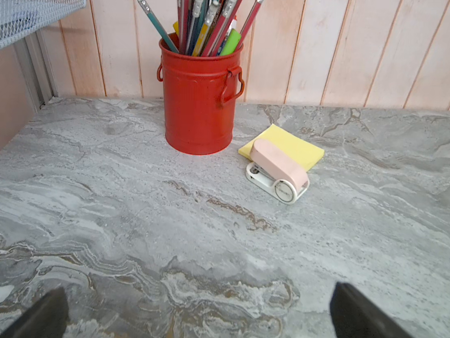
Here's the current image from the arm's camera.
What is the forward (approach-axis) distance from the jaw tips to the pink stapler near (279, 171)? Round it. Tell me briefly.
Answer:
Around 0.17 m forward.
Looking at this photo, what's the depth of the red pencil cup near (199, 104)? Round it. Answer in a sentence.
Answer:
I'd say 0.30 m.
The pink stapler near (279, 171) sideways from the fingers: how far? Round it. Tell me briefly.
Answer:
Looks like 0.08 m right.
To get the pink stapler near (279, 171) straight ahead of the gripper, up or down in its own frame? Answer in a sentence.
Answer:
You'd move down.
